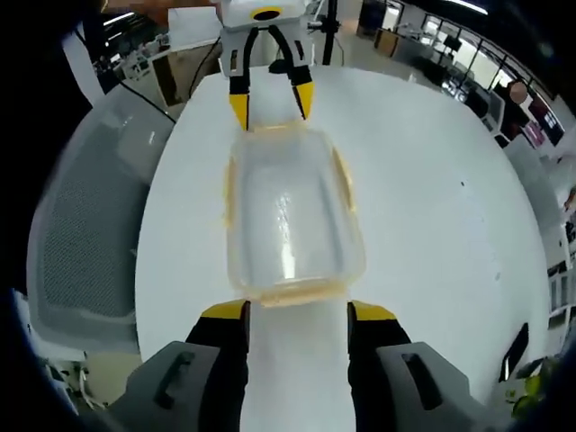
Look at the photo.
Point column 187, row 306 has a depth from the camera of 7 in.
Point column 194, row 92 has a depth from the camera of 15 in.
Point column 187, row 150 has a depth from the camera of 11 in.
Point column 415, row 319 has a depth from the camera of 7 in.
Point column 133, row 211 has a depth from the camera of 10 in.
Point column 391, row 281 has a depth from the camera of 8 in.
